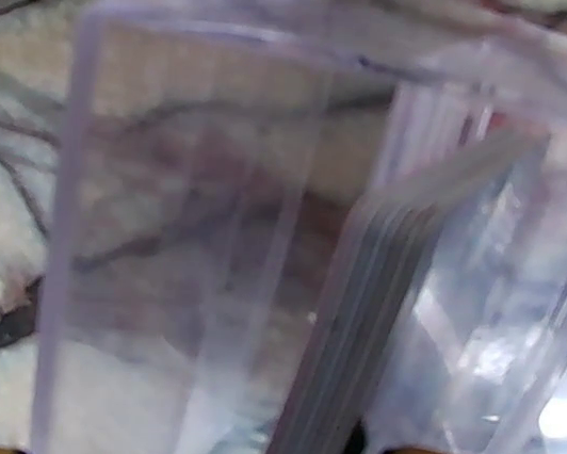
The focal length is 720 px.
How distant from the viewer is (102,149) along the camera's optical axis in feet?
0.464

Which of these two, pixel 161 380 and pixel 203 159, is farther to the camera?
pixel 161 380

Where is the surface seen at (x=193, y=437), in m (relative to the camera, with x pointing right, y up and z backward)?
(-0.021, -0.052, -0.170)

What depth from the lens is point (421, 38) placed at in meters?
0.114

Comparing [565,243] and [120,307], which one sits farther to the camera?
[120,307]

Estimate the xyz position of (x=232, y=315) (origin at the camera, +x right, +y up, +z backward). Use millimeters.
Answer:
(-11, -19, -152)

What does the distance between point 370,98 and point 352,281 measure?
63 millimetres

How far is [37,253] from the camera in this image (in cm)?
15.6

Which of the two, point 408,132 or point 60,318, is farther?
point 60,318

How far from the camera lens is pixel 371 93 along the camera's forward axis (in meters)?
0.127

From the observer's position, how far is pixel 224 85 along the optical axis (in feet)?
0.431

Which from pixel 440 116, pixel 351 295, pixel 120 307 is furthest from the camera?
pixel 120 307

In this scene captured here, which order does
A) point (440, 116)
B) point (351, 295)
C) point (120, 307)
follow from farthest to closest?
point (120, 307)
point (440, 116)
point (351, 295)

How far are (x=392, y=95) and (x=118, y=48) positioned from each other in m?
0.053

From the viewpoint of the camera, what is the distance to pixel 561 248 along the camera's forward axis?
132 mm

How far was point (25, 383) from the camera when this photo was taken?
0.569 feet

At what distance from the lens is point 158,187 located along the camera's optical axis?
142 mm

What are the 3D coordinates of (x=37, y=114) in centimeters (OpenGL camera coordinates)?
(-5.1, 2.3, -14.2)

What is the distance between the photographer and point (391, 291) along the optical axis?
0.071 meters

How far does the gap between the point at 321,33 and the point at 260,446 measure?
10.2 cm

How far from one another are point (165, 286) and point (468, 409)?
0.237 ft

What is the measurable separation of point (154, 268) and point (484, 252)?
0.068 m
